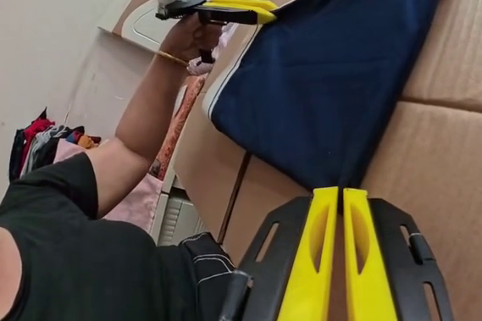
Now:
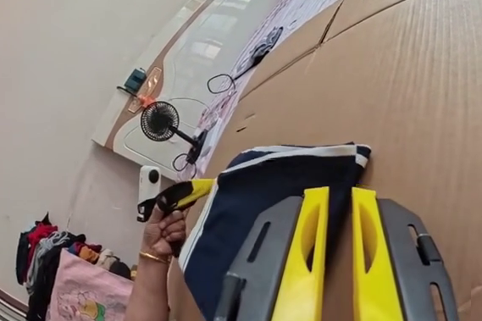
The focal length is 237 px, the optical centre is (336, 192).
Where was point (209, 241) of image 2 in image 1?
[255, 67]
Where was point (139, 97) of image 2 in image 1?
out of view
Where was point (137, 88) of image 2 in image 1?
out of view
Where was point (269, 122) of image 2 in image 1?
out of view
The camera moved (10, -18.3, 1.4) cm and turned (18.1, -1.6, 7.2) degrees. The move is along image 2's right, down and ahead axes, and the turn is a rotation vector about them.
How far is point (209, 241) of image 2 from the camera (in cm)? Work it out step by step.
Same point in image 1: (255, 67)
Lens distortion: too large to triangulate
Estimated depth ≈ 44.4 cm
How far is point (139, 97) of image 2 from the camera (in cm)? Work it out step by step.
Same point in image 1: out of view, so can't triangulate
Estimated depth ≈ 121.2 cm
